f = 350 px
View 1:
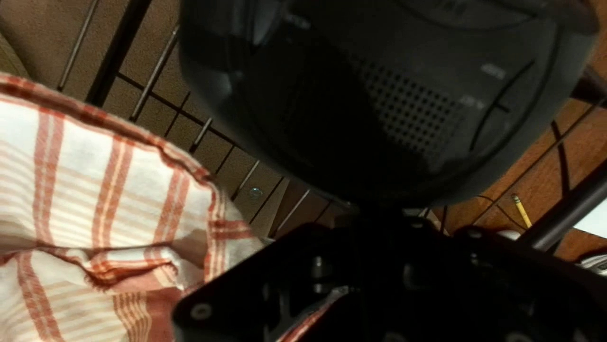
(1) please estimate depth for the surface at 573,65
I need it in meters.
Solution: About 0.103 meters
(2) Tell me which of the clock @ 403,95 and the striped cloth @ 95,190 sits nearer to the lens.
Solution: The clock
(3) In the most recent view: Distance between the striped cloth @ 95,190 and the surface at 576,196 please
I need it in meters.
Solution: About 0.249 meters
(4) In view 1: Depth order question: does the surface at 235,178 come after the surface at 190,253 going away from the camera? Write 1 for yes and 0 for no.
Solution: 1
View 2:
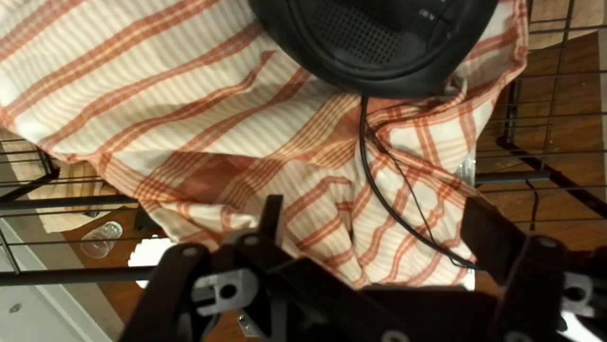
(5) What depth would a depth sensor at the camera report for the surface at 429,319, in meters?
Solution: About 0.085 meters
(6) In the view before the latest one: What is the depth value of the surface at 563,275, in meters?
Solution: About 0.099 meters
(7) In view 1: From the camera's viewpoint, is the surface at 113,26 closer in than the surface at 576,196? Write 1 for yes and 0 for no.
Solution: 0
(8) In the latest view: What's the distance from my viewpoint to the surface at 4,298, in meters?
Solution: About 1.197 meters
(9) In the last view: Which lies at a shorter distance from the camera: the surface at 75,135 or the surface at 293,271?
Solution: The surface at 293,271
